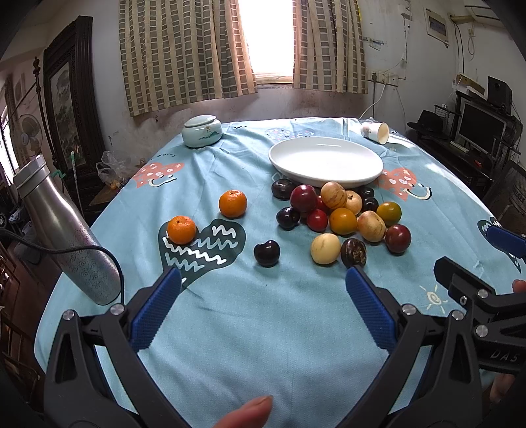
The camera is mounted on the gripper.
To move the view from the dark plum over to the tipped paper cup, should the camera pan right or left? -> right
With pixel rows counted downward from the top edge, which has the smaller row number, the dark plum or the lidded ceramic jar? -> the lidded ceramic jar
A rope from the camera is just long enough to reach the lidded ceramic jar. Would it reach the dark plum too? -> yes
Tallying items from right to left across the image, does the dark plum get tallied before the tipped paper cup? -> no
